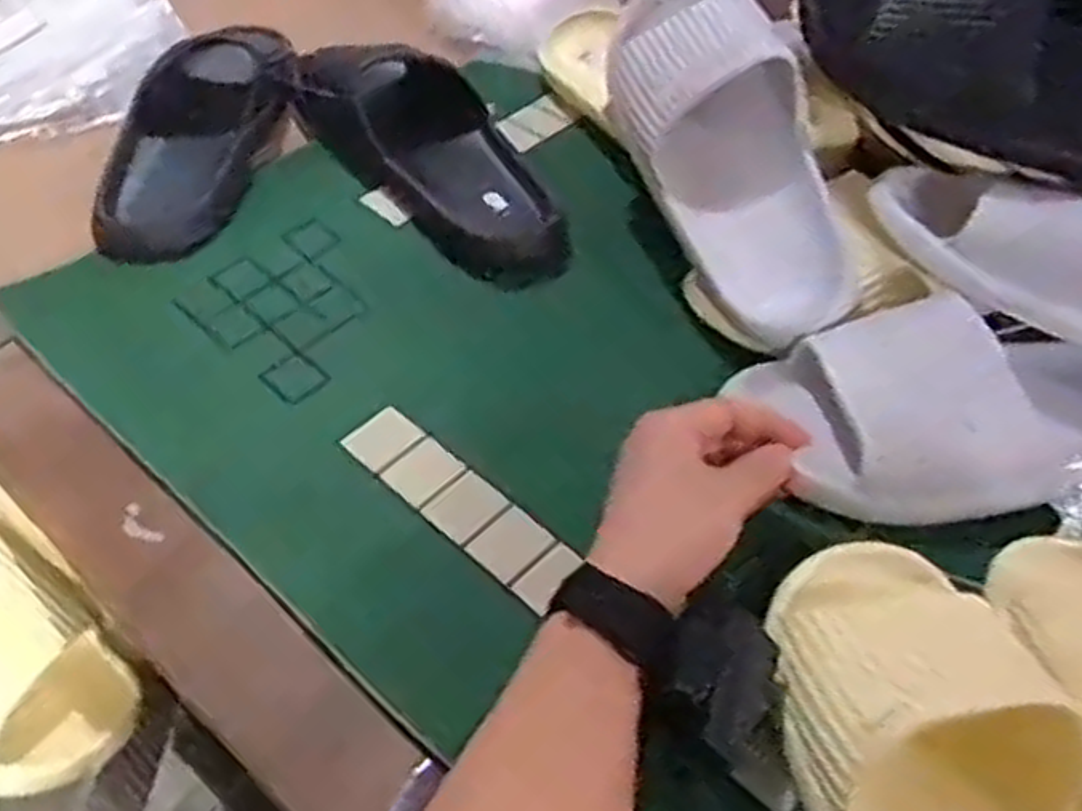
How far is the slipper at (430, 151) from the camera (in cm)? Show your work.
Edges: (324, 47), (560, 274)
Actual size across the line of sight: about 23.0 cm
Size in pixels = sqrt((560 - 324)^2 + (274 - 47)^2) = 327 px
Focal length: about 1090 px
Depth = focal length * actual size / size in pixels = 1090 * 23.0 / 327 = 76.7 cm
